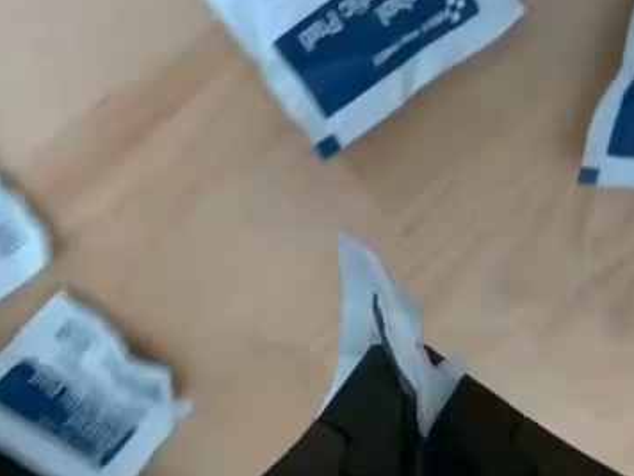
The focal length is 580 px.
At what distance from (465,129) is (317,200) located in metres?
0.035

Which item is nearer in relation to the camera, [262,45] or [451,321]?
[262,45]

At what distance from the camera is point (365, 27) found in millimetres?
109

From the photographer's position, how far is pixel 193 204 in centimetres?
12.6

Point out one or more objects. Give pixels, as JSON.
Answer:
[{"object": "thin white packet", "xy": [365, 323]}]

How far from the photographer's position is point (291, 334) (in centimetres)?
14.2

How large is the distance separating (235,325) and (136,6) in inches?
2.85

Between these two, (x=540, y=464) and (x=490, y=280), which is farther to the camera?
(x=490, y=280)

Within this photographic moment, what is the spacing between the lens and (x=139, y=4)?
108 mm

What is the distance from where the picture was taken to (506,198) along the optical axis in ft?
0.418

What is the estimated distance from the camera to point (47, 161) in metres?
0.121

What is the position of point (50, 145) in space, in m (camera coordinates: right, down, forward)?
(-0.054, -0.019, 0.120)

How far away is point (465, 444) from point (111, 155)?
0.091 meters

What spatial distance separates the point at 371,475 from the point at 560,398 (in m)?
0.114

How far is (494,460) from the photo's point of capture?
6.2cm

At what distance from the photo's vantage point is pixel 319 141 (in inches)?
4.58

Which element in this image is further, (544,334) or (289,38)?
(544,334)

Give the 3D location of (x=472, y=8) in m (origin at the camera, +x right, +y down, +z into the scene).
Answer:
(0.029, -0.043, 0.108)
